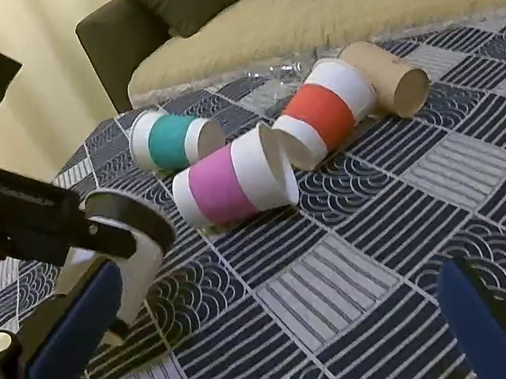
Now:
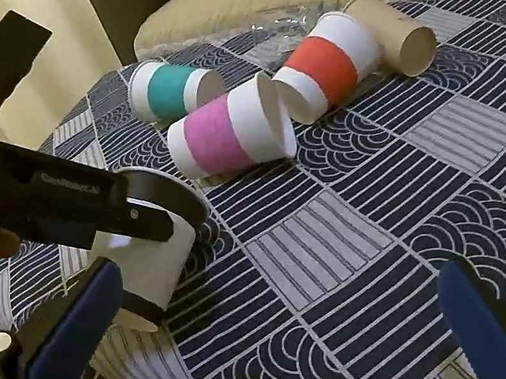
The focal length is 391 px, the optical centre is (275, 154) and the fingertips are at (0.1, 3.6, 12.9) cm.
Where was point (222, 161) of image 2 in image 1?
[227, 210]
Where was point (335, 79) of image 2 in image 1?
[333, 124]
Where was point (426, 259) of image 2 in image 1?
[431, 295]
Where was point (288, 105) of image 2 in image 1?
[288, 152]
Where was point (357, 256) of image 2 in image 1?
[365, 297]
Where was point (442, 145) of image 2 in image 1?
[439, 183]
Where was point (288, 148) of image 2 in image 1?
[291, 194]
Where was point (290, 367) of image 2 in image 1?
out of view
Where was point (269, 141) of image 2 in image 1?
[273, 189]
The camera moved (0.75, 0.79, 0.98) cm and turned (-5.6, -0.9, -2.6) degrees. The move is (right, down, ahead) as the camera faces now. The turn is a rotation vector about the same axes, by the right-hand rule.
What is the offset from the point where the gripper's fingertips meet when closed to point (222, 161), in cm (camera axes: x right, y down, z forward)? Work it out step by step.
Same point in image 1: (227, 210)
Lens distortion: too large to triangulate
Estimated depth ≈ 30.9 cm
Right of the camera = (x − centre x) × depth ÷ focal length = (222 − 275) × 30.9 ÷ 391 = -4.2 cm
Down from the camera = (y − centre y) × depth ÷ focal length = (161 − 154) × 30.9 ÷ 391 = 0.6 cm
Offset = (right, down, depth) − fingertips = (-4.2, 0.6, 30.9) − (0.1, 3.6, 12.9) = (-4.3, -3.0, 18.0) cm
Between the fingers? no
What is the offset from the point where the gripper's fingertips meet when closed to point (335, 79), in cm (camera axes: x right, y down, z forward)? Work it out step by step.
Same point in image 1: (333, 124)
Lens distortion: small
Without the rotation = (333, 124) rotated by (5.6, 0.9, 2.6) degrees = (342, 88)
Shift in y = 88 − 79 = 9 px, too small to triangulate
Estimated depth ≈ 33.2 cm
Right of the camera ≈ 5.3 cm
Down from the camera ≈ -6.5 cm
Offset = (right, down, depth) − fingertips = (5.3, -6.5, 33.2) − (0.1, 3.6, 12.9) = (5.2, -10.1, 20.3) cm
Between the fingers? no
